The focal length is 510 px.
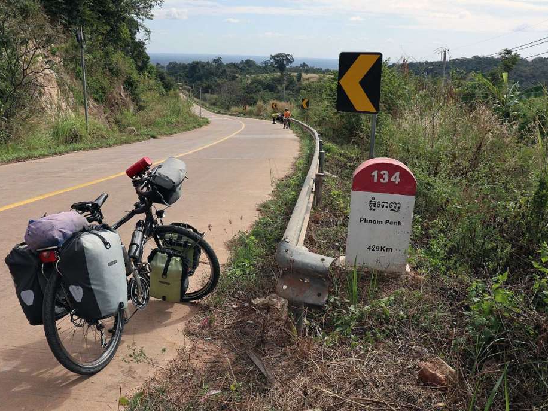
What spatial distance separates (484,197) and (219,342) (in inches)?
168

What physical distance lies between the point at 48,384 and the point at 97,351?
488mm

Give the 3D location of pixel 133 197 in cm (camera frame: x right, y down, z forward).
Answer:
(-251, -15, 906)

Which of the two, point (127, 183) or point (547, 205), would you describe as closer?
point (547, 205)

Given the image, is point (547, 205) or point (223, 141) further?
point (223, 141)

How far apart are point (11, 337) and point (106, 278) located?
4.48 feet

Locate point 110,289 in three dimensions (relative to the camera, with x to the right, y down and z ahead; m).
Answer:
(-1.08, 0.56, 3.35)

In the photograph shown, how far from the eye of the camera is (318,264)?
136 inches

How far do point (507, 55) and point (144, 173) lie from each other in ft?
95.3

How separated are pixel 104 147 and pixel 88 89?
7312 millimetres

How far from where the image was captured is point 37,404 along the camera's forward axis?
127 inches

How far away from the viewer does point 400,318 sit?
382 centimetres

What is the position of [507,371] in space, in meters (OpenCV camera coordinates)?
(1.39, 0.99, 3.05)

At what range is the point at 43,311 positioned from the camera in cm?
320

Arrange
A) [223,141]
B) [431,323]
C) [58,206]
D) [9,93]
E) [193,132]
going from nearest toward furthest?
1. [431,323]
2. [58,206]
3. [9,93]
4. [223,141]
5. [193,132]

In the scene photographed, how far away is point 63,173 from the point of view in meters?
11.5

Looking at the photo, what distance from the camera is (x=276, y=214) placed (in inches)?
299

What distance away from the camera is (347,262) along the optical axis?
4.47m

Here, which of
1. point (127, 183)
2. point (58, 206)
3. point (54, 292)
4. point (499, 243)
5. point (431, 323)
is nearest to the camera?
point (54, 292)

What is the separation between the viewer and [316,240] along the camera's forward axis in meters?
5.71

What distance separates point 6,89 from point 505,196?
1466 cm

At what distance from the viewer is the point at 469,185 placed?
749 cm

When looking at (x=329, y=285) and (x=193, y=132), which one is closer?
(x=329, y=285)
